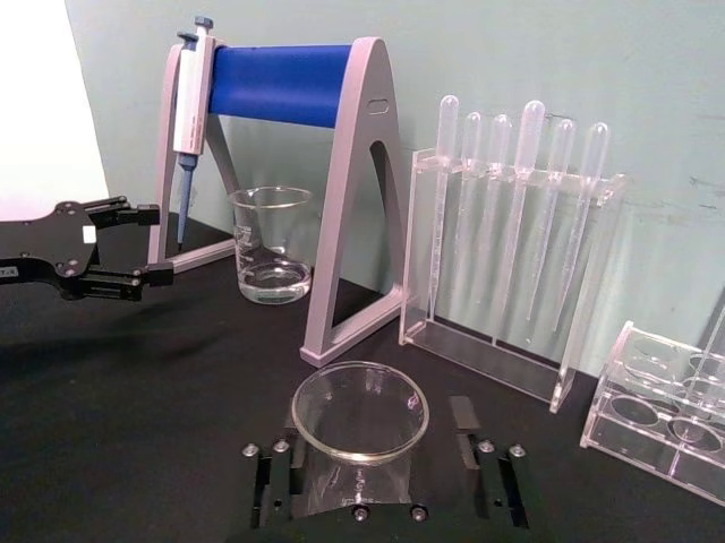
Give the depth of pixel x=107, y=447 relative to the camera. Tell me briefly. Answer: I'd estimate 31.3 cm.
Give the depth of pixel x=61, y=184 relative to the camera. Tell me briefly. Answer: I'd estimate 93.4 cm.
Give the depth of pixel x=560, y=505 relative to the camera. Tell me briefly. Answer: I'd estimate 28.3 cm.
Give the depth of pixel x=624, y=120 relative to the camera. Tell me briefly. Answer: I'd estimate 32.7 cm.
Give the depth of pixel x=378, y=75 relative to the camera. Tell me briefly. Answer: I'd estimate 35.7 cm.
